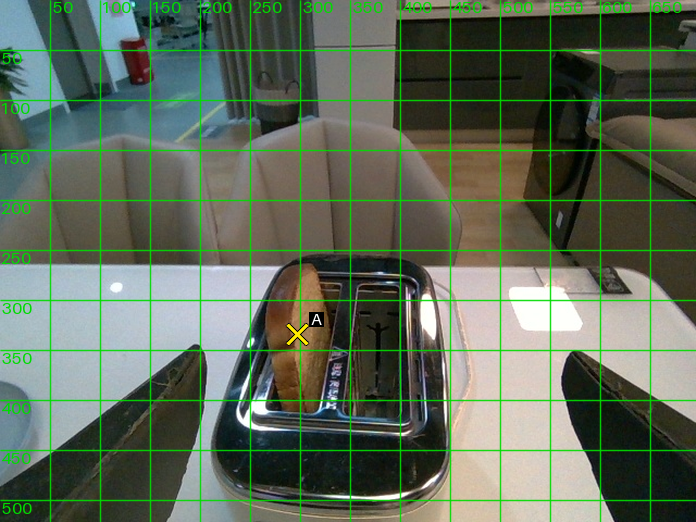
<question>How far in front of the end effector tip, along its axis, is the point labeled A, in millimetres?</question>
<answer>156 mm</answer>
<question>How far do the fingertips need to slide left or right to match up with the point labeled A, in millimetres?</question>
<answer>43 mm left</answer>
